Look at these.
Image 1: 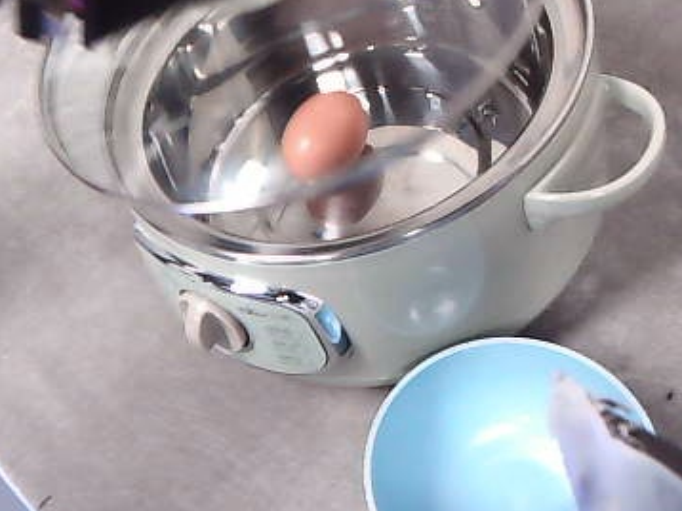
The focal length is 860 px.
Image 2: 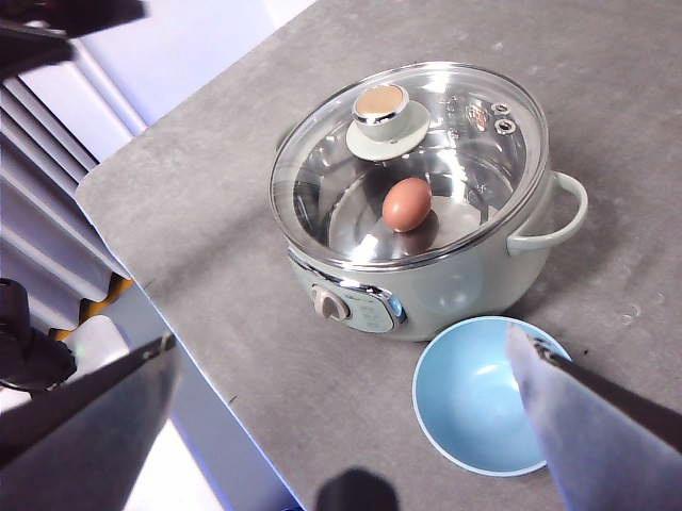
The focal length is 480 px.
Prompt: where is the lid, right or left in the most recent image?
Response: right

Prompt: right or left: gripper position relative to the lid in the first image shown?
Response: right

